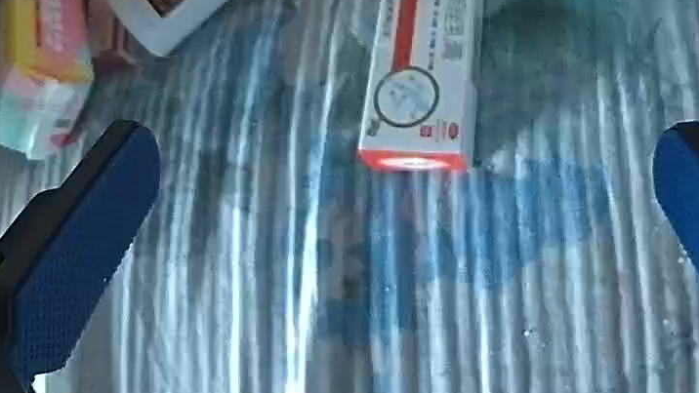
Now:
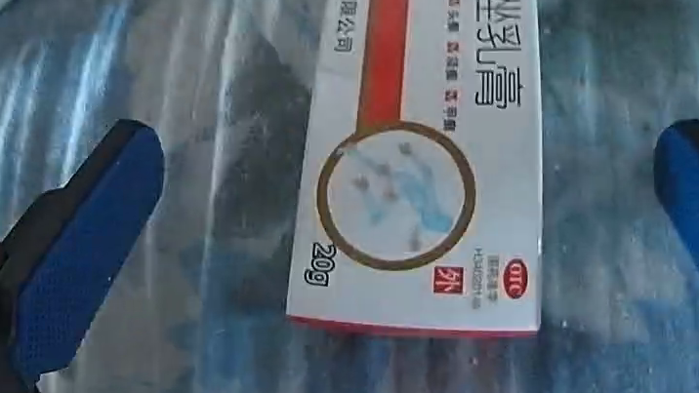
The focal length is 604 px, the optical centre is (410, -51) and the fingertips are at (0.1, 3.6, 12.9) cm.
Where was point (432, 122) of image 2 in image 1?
[423, 66]
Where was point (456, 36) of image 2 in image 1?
[435, 29]
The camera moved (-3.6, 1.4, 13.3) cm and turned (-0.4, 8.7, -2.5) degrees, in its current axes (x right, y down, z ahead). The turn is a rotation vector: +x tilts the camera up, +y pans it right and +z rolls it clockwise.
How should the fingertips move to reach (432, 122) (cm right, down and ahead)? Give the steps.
In image 1: (423, 66)
Lens distortion: small
Without the rotation = (423, 66) rotated by (0.4, -8.7, 2.5) degrees = (326, 61)
Parallax in x = 326 - 432 = -106 px
Pixels from centre = 326 - 410 = -84 px
Depth = (focal length * move right - pixels from centre * move ahead) / parallax = (604 * (-3.6) - (-84) * 13.3) / (-106) = (-2174.4 - (-1117.2)) / (-106) = -1057.2 / (-106) = 10.0 cm
Right of the camera = (x - centre x) * depth / focal length = (432 - 410) * 10.0 / 604 = 0.4 cm
Down from the camera = (y - centre y) * depth / focal length = (122 - (-51)) * 10.0 / 604 = 2.9 cm
Offset = (right, down, depth) - fingertips = (0.4, 2.9, 10.0) - (0.1, 3.6, 12.9) = (0.3, -0.7, -2.9) cm
Would the fingertips close on that exact spot? maybe
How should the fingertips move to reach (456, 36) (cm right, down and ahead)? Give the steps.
In image 1: (435, 29)
Lens distortion: small
Without the rotation = (435, 29) rotated by (0.4, -8.7, 2.5) degrees = (340, 24)
Parallax in x = 340 - 456 = -116 px
Pixels from centre = 340 - 410 = -70 px
Depth = (focal length * move right - pixels from centre * move ahead) / parallax = (604 * (-3.6) - (-70) * 13.3) / (-116) = (-2174.4 - (-931)) / (-116) = -1243.4 / (-116) = 10.7 cm
Right of the camera = (x - centre x) * depth / focal length = (456 - 410) * 10.7 / 604 = 0.8 cm
Down from the camera = (y - centre y) * depth / focal length = (36 - (-51)) * 10.7 / 604 = 1.5 cm
Offset = (right, down, depth) - fingertips = (0.8, 1.5, 10.7) - (0.1, 3.6, 12.9) = (0.7, -2.1, -2.2) cm
Would the fingertips close on that exact spot? no
